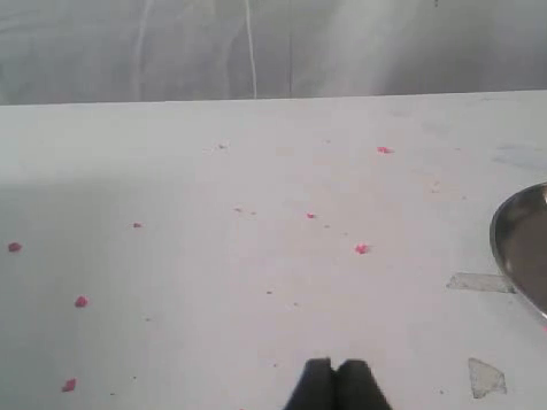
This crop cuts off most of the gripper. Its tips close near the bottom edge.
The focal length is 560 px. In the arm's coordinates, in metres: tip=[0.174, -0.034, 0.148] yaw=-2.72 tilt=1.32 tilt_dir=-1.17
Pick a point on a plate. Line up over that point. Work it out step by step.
Plate: pixel (526, 246)
Going straight down, the gripper lands: below the image
Gap right in the image ≈ 0.156 m
Gap up in the image ≈ 0.271 m
Image right, in the arm's axes = (cos(yaw), sin(yaw)) = (cos(-2.72), sin(-2.72)) = (-0.912, -0.409)
Image up, in the arm's axes = (-sin(yaw), cos(yaw)) = (0.409, -0.912)
Move = gap right × image right + gap up × image up = 0.156 × (-0.912, -0.409) + 0.271 × (0.409, -0.912) = (-0.031, -0.311) m
Goal = tip + move = (0.174, -0.034) + (-0.031, -0.311) = (0.143, -0.345) m
Distance to move = √((-0.031)² + (-0.311)²) = 0.313 m
Lined up before moving (within 0.02 m)? 0.313 ≥ 0.02, so no
